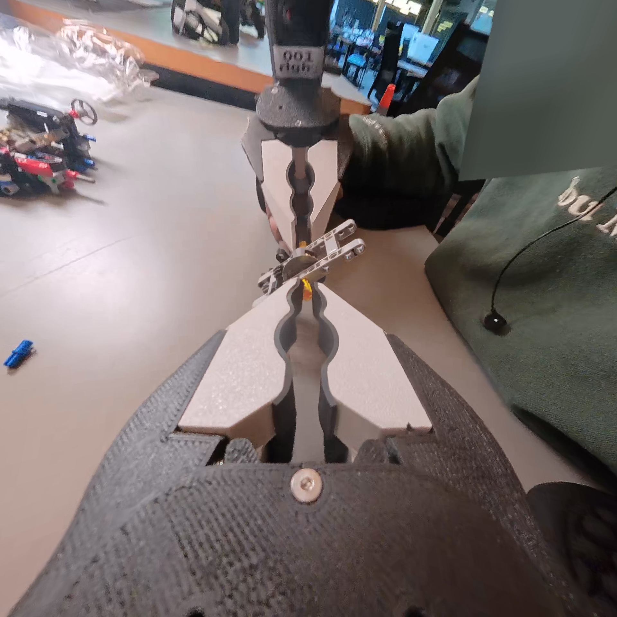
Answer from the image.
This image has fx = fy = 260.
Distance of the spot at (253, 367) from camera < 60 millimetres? Nope.
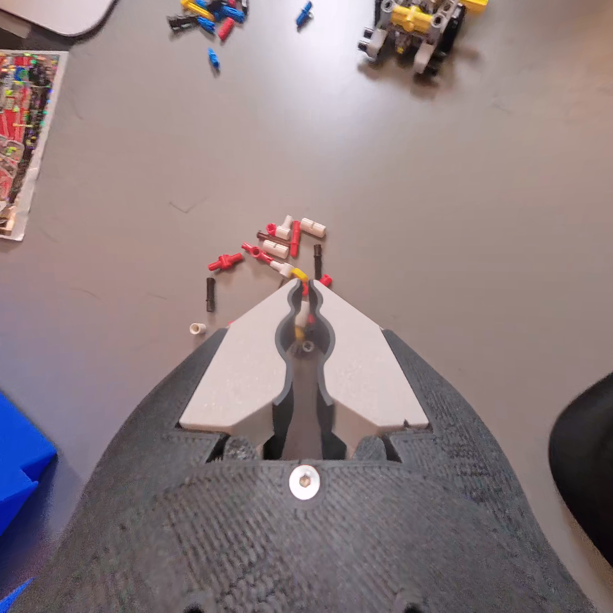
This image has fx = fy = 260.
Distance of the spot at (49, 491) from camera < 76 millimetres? Nope.
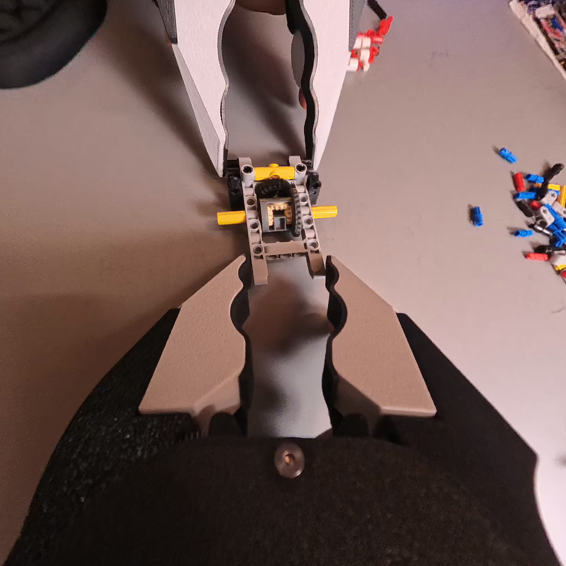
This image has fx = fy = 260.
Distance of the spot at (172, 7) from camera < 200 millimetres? Yep.
